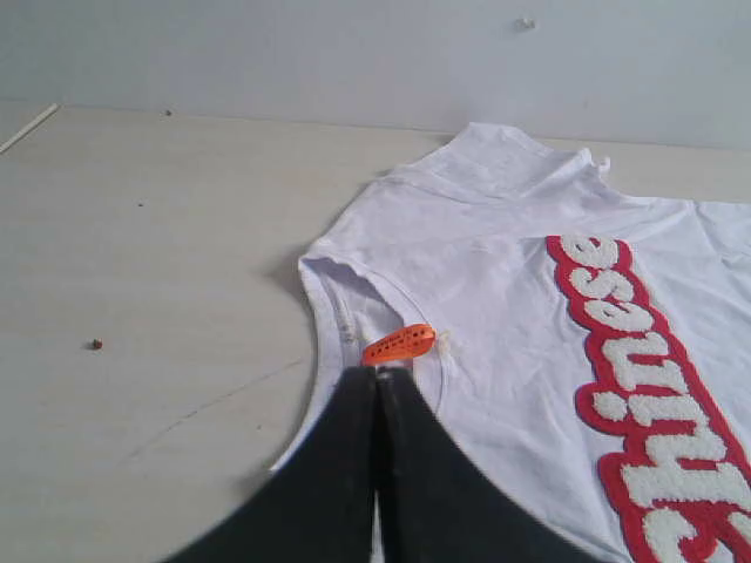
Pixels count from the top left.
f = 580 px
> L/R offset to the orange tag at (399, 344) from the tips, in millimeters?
right: 14 mm
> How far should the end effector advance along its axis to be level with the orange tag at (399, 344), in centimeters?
21.2 cm
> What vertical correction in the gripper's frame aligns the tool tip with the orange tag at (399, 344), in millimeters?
down: 104 mm
